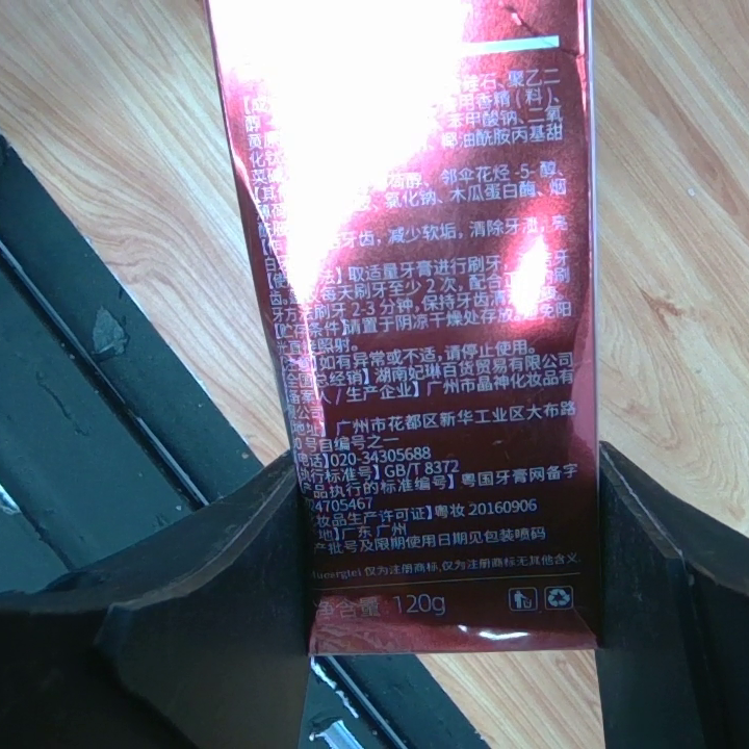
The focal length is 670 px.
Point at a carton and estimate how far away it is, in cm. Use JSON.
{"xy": [420, 312], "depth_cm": 10.7}
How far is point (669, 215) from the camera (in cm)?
33.5
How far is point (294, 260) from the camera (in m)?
0.105
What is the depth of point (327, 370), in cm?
10.9
